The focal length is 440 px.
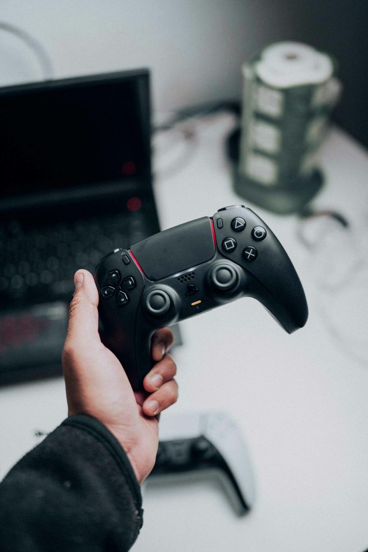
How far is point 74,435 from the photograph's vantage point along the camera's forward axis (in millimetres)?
346

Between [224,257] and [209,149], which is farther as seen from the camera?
[209,149]

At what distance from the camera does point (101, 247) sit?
61cm

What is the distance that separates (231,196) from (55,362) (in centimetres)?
36

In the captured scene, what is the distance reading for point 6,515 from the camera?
1.10 ft

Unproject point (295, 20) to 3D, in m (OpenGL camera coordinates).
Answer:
(0.18, 0.41, -0.71)

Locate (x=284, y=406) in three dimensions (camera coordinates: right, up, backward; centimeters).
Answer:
(11, -15, -50)

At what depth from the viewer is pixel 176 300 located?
37 centimetres

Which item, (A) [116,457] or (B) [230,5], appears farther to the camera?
(B) [230,5]

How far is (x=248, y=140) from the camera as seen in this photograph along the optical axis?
2.15 feet

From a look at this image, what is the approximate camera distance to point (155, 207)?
63cm

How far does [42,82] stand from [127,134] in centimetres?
13

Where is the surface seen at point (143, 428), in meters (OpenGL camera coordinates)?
(-0.04, -0.15, -0.42)

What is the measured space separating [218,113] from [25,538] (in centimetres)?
71

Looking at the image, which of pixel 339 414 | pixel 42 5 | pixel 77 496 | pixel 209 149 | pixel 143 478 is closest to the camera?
pixel 77 496

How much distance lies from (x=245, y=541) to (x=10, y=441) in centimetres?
26

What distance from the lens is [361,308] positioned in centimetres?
57

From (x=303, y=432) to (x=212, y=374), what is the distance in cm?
12

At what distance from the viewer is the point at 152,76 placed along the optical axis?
74cm

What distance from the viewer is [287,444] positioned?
1.55 ft

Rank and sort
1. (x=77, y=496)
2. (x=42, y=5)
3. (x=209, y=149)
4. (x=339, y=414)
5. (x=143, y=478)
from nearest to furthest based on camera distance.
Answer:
(x=77, y=496) < (x=143, y=478) < (x=339, y=414) < (x=42, y=5) < (x=209, y=149)

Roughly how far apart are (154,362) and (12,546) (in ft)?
0.63
